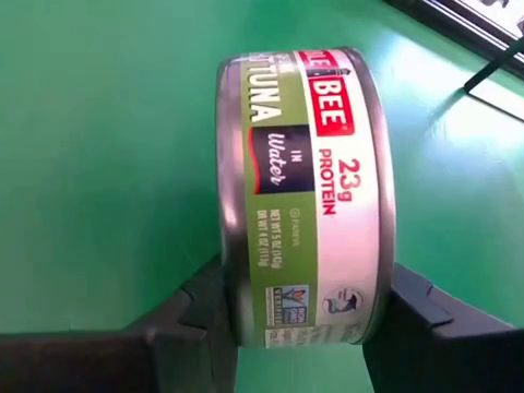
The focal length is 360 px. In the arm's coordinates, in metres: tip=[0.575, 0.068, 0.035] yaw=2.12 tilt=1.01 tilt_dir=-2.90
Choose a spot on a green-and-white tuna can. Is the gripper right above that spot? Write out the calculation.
Green-and-white tuna can: at (304, 186)
Spot straight below the gripper: (251, 292)
Gap right in the image ≈ -0.024 m, ignoring height (the point only appears right of the landing spot because of the viewpoint)
Gap up in the image ≈ -0.007 m, ignoring height (the point only appears above the landing spot because of the viewpoint)
Image right, in the arm's axes = (cos(yaw), sin(yaw)) = (cos(2.12), sin(2.12)) = (-0.522, 0.853)
Image up, in the arm's axes = (-sin(yaw), cos(yaw)) = (-0.853, -0.522)
Move = gap right · image right + gap up · image up = -0.024 · (-0.522, 0.853) + (-0.007) · (-0.853, -0.522) = (0.018, -0.017) m
Target = tip + move = (0.575, 0.068) + (0.018, -0.017) = (0.593, 0.051) m
Length of the move = √(0.018² + (-0.017)²) = 0.025 m
Lined up (within 0.02 m)? 0.025 ≥ 0.02, so no
